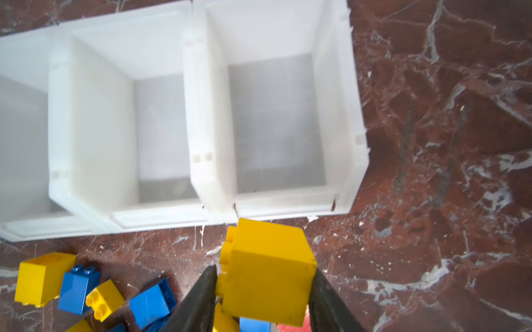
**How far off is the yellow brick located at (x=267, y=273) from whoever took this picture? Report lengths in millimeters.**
approximately 88 mm

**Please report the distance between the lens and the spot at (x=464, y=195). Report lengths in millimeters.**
approximately 197 mm

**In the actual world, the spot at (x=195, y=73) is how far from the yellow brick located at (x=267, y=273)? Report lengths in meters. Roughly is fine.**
approximately 0.14 m

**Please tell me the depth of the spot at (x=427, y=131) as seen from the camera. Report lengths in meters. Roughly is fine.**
approximately 0.20 m

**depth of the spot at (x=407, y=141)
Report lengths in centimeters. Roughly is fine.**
approximately 21 cm

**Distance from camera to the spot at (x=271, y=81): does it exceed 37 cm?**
no

